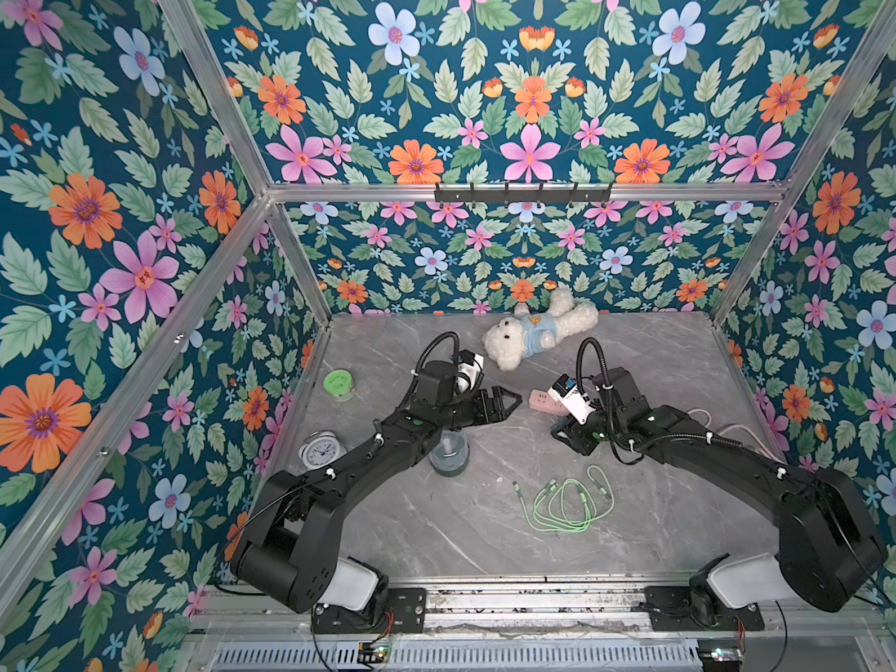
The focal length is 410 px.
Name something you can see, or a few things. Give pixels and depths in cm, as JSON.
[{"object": "green USB cable", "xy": [567, 506], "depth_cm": 87.7}, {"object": "green round container", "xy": [338, 383], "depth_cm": 102.0}]
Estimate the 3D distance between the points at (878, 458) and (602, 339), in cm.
62.4
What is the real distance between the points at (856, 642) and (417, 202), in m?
1.23
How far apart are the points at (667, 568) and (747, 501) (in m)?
0.38
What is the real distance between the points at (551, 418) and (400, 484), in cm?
38.4
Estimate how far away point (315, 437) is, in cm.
94.2
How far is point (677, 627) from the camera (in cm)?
72.8
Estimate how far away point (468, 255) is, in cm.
111.1
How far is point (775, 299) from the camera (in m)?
1.02
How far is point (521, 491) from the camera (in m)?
0.89
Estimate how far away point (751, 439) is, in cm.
97.0
